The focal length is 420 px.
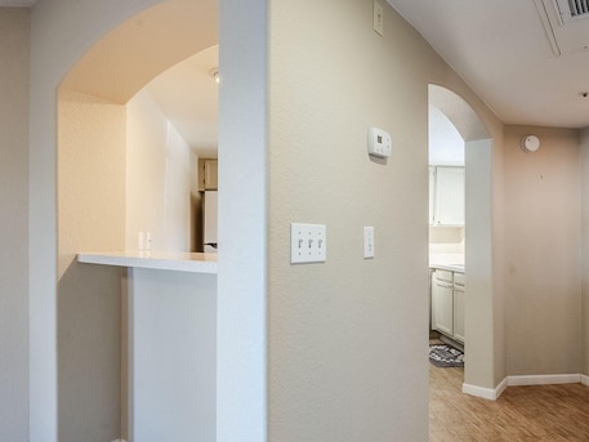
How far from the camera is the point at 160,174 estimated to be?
3437 millimetres

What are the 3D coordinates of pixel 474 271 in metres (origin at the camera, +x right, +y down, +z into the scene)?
(1.31, 0.37, 2.97)

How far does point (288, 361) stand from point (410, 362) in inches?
33.2

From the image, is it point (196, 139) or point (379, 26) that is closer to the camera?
point (379, 26)

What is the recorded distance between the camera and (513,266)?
318cm

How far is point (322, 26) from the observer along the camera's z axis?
51.5 inches

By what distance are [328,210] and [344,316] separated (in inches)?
14.2

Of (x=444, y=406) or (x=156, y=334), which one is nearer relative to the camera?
(x=156, y=334)

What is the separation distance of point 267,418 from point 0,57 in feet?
7.44

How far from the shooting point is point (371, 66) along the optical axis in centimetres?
154

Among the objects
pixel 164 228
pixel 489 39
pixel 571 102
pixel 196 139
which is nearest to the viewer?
pixel 489 39

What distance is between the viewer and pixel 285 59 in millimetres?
1164

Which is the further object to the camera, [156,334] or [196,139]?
[196,139]

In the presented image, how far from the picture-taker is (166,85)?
2944mm

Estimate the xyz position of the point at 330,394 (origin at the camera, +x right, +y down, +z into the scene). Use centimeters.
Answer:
(12, 55, 132)

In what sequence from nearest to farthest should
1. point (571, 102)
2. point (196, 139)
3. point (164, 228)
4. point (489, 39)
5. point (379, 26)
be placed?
1. point (379, 26)
2. point (489, 39)
3. point (571, 102)
4. point (164, 228)
5. point (196, 139)

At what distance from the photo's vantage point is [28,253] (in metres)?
2.22

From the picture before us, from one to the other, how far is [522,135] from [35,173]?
3259 millimetres

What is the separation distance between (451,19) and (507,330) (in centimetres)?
243

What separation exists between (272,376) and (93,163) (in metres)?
1.59

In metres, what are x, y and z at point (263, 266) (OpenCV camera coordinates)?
(-0.08, 0.12, 1.10)

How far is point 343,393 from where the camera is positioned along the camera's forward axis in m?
1.38

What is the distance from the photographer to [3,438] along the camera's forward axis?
221cm
